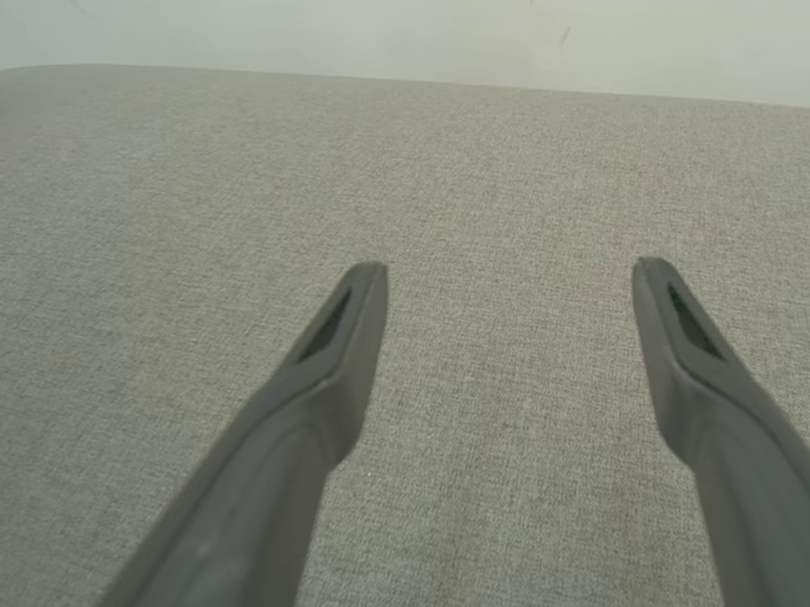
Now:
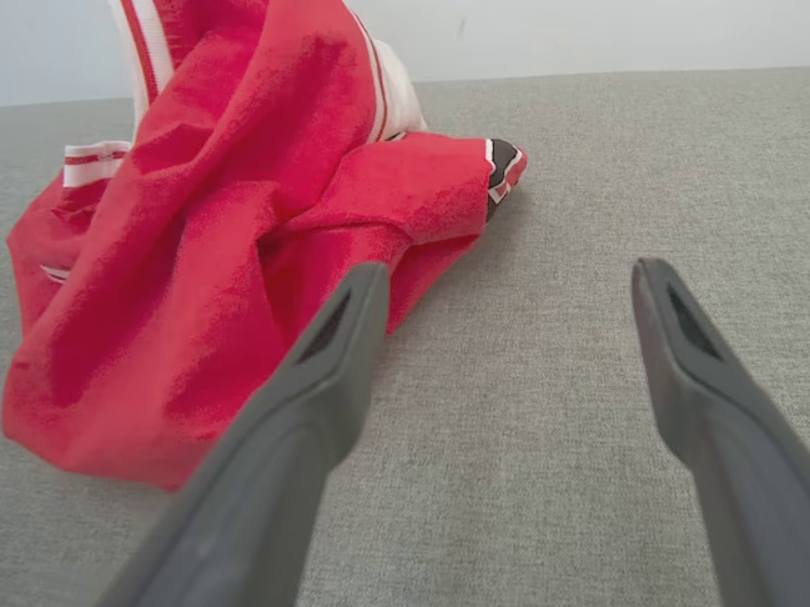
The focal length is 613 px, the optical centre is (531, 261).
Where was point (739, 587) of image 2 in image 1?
on the gripper
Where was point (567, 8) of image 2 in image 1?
[677, 28]
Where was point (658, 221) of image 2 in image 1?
[794, 270]
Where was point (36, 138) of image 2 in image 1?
[151, 101]
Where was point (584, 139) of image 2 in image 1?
[708, 170]
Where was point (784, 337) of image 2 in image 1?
out of view
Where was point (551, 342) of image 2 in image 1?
hidden
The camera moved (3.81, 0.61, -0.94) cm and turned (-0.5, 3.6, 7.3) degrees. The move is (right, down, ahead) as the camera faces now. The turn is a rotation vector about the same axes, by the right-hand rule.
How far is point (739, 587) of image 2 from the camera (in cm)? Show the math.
Same point in image 1: it moves with the camera, so can't triangulate
Estimated depth: about 6.5 cm
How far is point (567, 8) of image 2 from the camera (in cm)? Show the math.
Same point in image 1: (677, 28)
Lens distortion: small
With the camera's turn undone = (677, 28) rotated by (0.5, -3.6, -7.3) degrees = (607, 10)
Disparity in x = 607 - 567 = 40 px
Pixels from centre = 607 - 531 = 76 px
Depth = (focal length * move right - pixels from centre * move ahead) / disparity = (613 * 3.81 - 76 * (-0.94)) / 40 = (2335.53 - (-71.44)) / 40 = 2406.97 / 40 = 60.2 cm
